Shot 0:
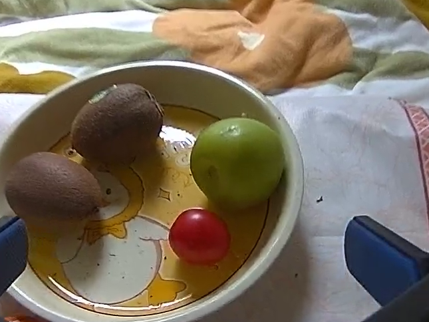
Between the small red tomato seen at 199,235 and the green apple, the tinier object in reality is the small red tomato.
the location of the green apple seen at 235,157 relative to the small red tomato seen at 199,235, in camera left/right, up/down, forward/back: 2.0cm to the right, 4.2cm up and 0.9cm forward
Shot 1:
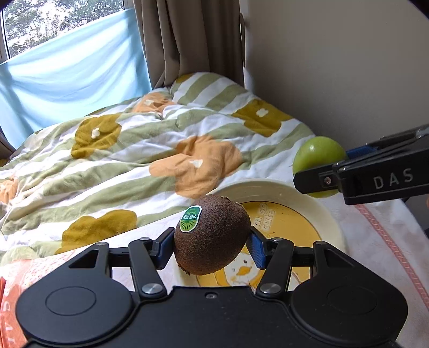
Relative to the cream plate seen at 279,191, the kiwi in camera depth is closer.
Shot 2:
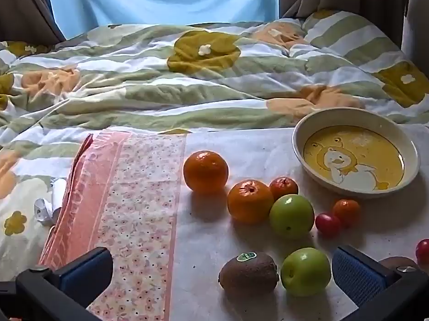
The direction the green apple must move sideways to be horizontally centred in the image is left.
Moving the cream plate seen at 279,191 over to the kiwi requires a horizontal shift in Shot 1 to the left.
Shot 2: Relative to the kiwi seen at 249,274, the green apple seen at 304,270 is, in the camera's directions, 5.6cm to the right, 0.6cm up and 1.3cm back.
